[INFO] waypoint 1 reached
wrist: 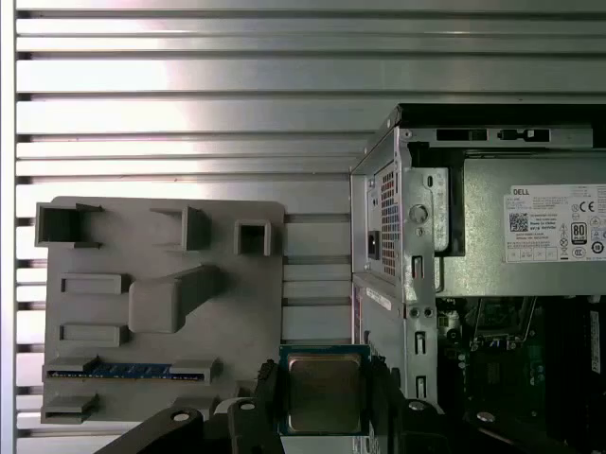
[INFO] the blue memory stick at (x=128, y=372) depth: 13.3 inches
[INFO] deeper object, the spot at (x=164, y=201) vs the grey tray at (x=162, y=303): the spot at (x=164, y=201)
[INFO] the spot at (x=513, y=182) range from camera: 8.1 inches
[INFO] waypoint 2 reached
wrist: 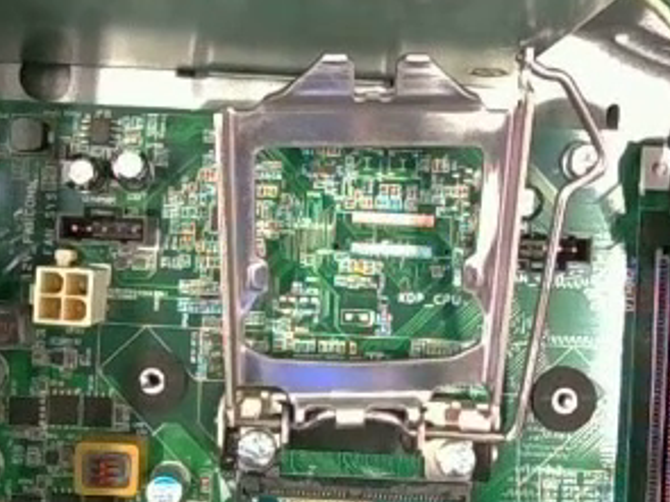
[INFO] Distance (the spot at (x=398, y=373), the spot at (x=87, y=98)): 3.1 inches
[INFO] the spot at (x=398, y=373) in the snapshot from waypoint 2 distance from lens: 6.3 inches
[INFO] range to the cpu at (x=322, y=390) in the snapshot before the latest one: 5.8 inches
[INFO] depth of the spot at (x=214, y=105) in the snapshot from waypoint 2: 6.6 inches
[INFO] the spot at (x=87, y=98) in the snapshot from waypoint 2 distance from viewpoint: 6.7 inches
